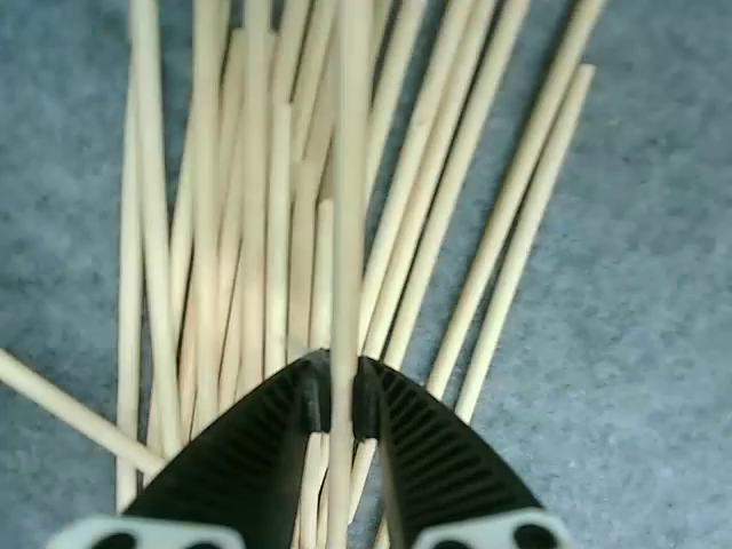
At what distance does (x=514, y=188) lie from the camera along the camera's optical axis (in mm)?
149

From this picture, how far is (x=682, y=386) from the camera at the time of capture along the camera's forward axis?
0.564 feet

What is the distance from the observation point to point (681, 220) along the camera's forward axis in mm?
156

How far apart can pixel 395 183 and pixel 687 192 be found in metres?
0.087

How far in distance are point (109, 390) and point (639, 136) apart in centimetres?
18.0

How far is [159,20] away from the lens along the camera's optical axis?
137 millimetres

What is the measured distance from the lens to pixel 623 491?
0.601ft

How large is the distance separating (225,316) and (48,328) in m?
0.054

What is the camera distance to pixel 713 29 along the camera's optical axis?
0.460 ft

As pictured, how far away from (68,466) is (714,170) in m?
0.225

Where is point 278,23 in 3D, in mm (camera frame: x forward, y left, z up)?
(142, 27, 69)

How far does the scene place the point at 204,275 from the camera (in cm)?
15.5

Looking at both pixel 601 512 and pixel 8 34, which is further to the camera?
pixel 601 512

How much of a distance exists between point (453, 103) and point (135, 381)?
12.9cm

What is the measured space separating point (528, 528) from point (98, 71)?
0.480 feet

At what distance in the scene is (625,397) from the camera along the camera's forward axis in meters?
0.172

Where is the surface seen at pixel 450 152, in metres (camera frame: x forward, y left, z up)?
(0.150, -0.022, 0.035)

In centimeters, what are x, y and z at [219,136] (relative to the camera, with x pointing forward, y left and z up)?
(14.6, 4.4, 3.9)

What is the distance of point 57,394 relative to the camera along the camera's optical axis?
162 millimetres
